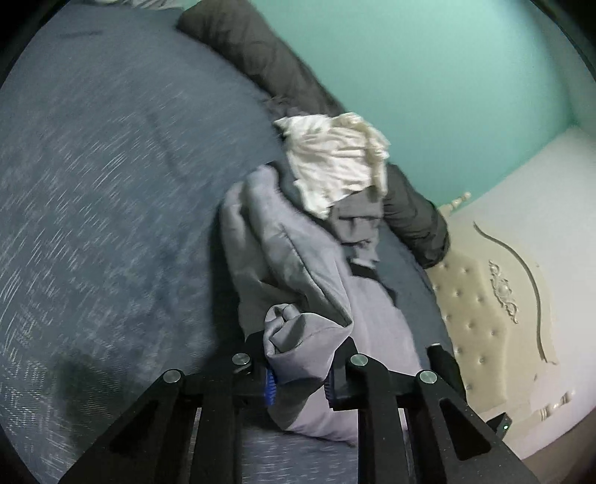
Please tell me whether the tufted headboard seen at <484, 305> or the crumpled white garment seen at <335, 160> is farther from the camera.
The tufted headboard is the more distant one.
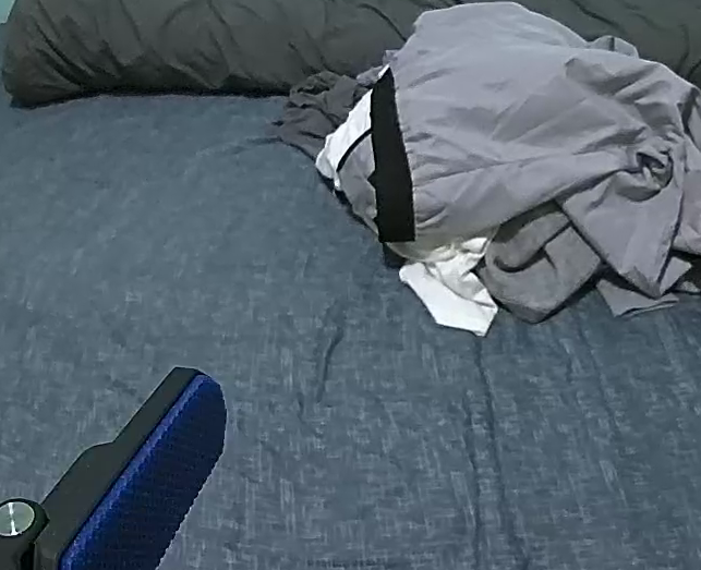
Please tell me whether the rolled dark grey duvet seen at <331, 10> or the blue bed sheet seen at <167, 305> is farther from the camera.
The rolled dark grey duvet is the more distant one.
